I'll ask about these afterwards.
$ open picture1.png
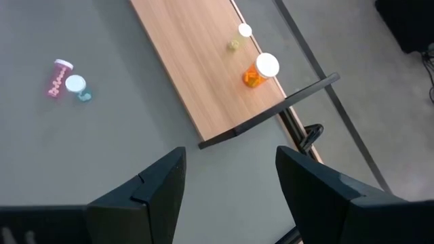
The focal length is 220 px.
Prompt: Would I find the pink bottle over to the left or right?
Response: Left

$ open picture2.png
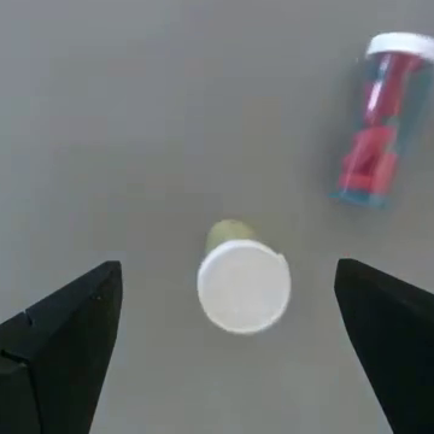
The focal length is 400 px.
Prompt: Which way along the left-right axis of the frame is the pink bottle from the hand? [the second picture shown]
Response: Right

